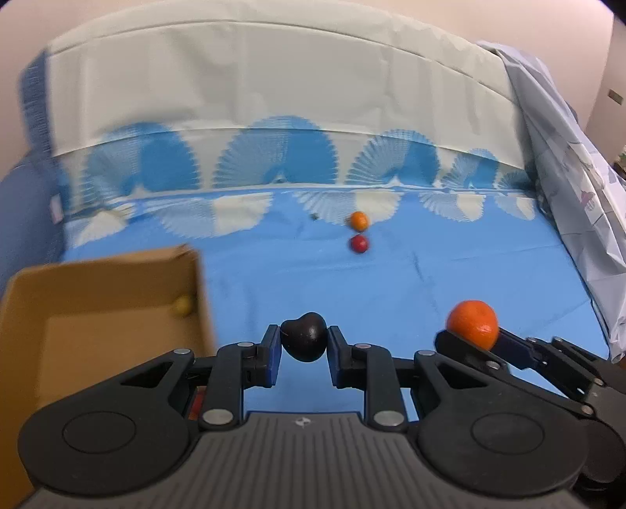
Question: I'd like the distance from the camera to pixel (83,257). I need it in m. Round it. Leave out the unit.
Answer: 0.44

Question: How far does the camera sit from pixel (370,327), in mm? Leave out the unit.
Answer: 420

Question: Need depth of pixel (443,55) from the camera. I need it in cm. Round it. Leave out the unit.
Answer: 51

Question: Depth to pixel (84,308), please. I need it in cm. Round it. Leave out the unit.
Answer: 32

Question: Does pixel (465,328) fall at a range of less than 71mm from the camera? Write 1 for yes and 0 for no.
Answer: 0

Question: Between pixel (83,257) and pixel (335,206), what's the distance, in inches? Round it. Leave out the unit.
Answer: 21

